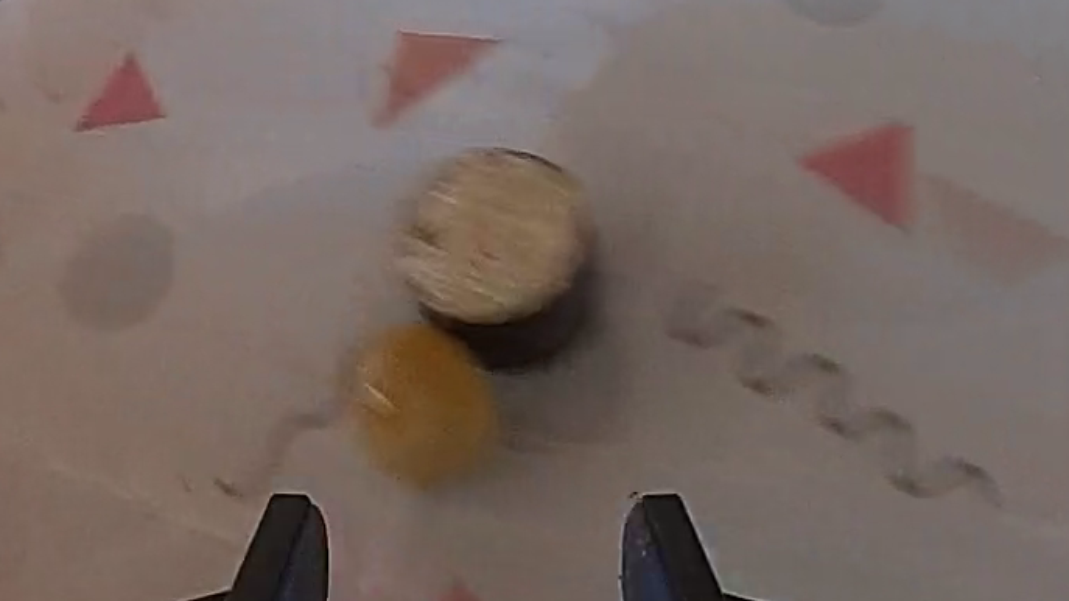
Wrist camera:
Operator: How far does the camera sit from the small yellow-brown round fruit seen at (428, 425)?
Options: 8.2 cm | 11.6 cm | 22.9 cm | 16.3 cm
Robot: 16.3 cm
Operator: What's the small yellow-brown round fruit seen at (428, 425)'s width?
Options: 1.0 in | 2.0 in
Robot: 1.0 in
